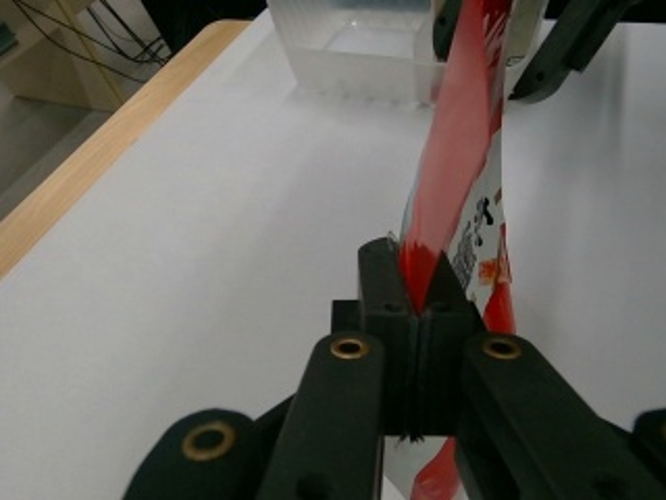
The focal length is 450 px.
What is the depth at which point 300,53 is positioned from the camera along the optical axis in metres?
0.411

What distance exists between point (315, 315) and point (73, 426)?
0.160 metres

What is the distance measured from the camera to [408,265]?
4.09 inches

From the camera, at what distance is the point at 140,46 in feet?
5.316

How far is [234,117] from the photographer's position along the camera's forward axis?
440 mm

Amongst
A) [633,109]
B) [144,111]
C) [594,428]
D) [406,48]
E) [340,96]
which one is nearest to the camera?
[594,428]

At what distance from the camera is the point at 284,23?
418mm

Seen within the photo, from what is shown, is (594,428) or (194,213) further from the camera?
(194,213)

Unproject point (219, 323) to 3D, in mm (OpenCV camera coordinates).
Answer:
(-75, 49, 303)

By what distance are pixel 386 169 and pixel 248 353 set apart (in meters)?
0.177

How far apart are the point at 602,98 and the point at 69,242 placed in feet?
1.494

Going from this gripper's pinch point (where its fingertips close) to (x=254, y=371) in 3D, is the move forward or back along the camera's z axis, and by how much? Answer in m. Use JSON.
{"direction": "forward", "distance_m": 0.165}

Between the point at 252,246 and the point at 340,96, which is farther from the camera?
the point at 340,96

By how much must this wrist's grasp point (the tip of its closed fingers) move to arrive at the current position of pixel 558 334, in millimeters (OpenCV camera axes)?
(116, 41, 142)

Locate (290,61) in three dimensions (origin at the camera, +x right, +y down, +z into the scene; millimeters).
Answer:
(-40, -176, 424)

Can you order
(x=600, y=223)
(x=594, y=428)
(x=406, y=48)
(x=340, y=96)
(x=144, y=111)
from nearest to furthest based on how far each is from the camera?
(x=594, y=428) → (x=600, y=223) → (x=340, y=96) → (x=406, y=48) → (x=144, y=111)

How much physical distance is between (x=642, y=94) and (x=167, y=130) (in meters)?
0.425

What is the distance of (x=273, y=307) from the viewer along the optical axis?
0.303 metres

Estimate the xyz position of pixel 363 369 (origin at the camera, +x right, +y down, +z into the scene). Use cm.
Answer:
(0.5, 1.8, 6.9)

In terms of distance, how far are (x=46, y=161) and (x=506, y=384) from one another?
5.807ft

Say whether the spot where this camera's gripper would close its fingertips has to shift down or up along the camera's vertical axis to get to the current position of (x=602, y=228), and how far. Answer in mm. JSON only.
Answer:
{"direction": "up", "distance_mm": 22}

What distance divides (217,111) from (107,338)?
0.802 feet

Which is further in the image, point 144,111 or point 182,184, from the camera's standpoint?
point 144,111

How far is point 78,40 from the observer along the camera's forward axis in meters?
1.400

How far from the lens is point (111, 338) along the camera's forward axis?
0.312m

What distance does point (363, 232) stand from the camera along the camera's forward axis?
328mm

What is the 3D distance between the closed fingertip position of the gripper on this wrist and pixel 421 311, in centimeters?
2.8
